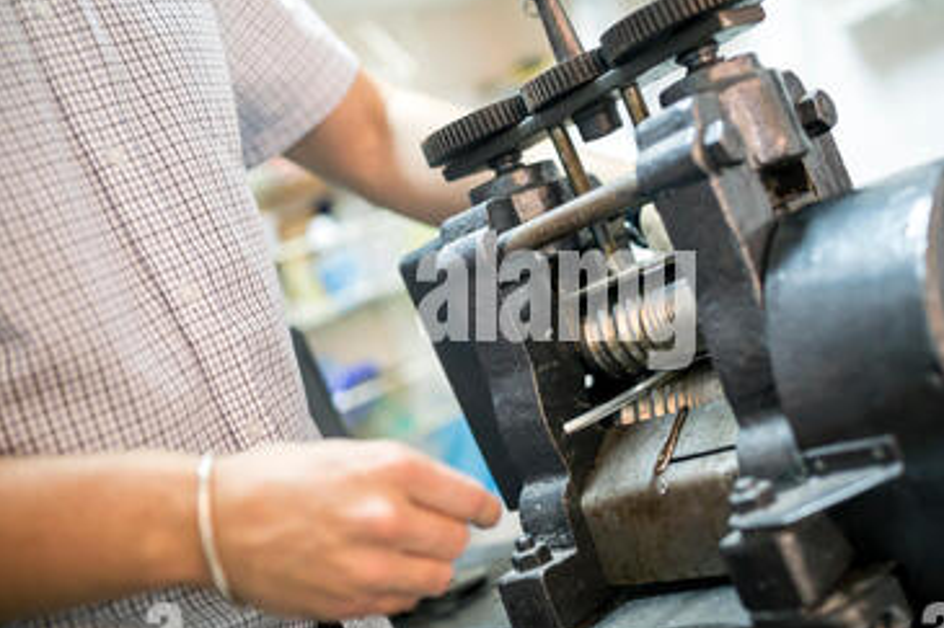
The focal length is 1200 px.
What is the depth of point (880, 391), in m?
0.48
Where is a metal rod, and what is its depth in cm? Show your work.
Position in the image: (575, 215)
Endpoints: (500, 246), (640, 184)
Span in the image = √((640 − 500)² + (246 − 184)²) = 153 px
Actual span ≈ 7.4 cm
Distance = focal length × actual span / span in the image = 1200 × 7.4 / 153 = 58.0 cm
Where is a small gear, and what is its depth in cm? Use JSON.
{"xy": [681, 11], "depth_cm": 54.2}
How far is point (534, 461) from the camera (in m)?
0.63
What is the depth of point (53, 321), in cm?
60.2
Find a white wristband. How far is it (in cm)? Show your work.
Position in the image: (208, 525)
Endpoints: (203, 458), (228, 600)
Span in the image = √((228 − 203)² + (600 − 458)²) = 144 px
Actual span ≈ 6.4 cm
Distance = focal length × actual span / span in the image = 1200 × 6.4 / 144 = 53.3 cm
